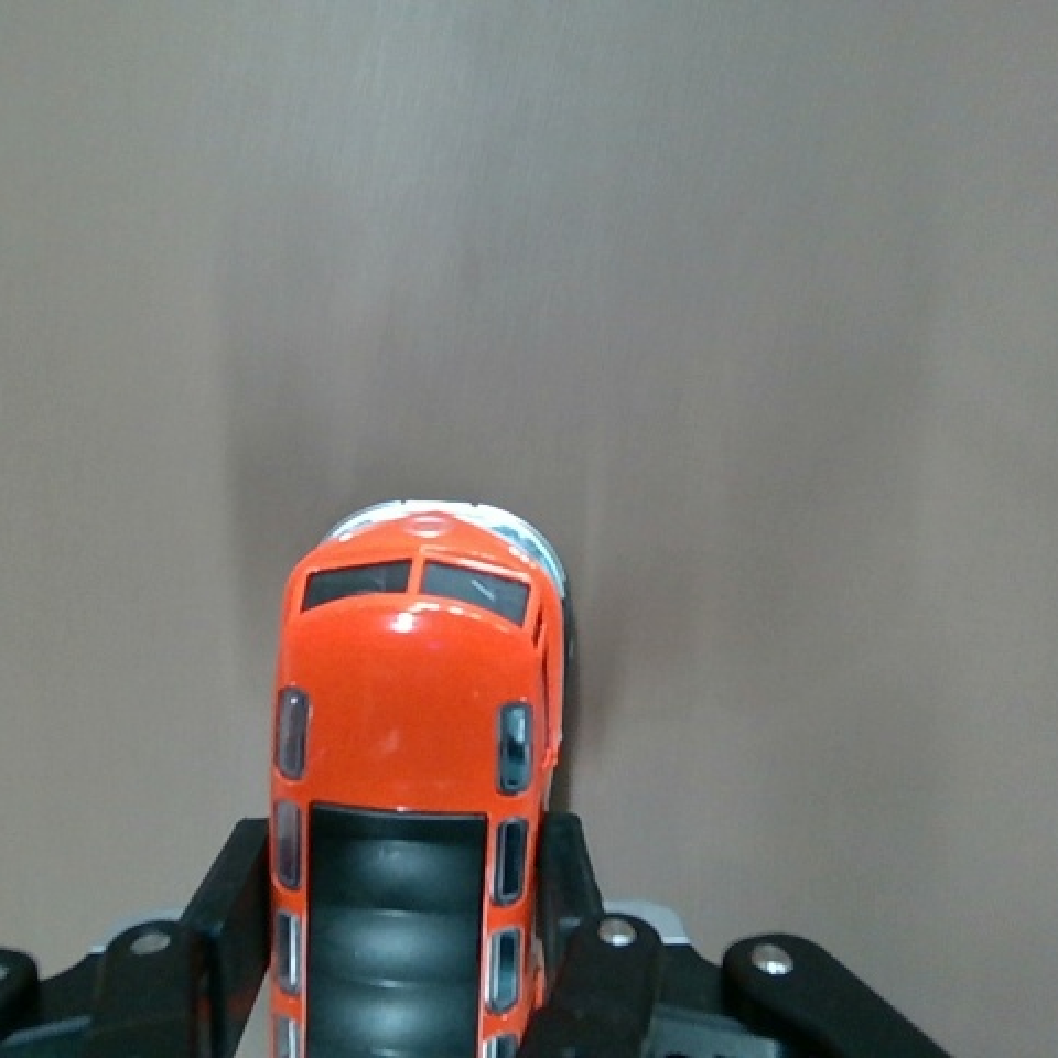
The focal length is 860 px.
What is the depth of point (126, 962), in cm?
11.1
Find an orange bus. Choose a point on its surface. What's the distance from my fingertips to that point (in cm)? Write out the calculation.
Where the fingertips would meet: at (409, 861), depth: about 16.4 cm
Orange bus: at (424, 655), depth: about 12.3 cm
Forward = object depth - fingertip depth = 12.3 - 16.4 = -4.1 cm
Right of the fingertips: about 0.5 cm
Down from the fingertips: about -4.5 cm
Total distance = sqrt(forward^2 + right^2 + down^2) = sqrt((-4.1)^2 + 0.5^2 + (-4.5)^2) = 6.1 cm
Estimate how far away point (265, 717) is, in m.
0.18
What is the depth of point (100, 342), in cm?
17.4
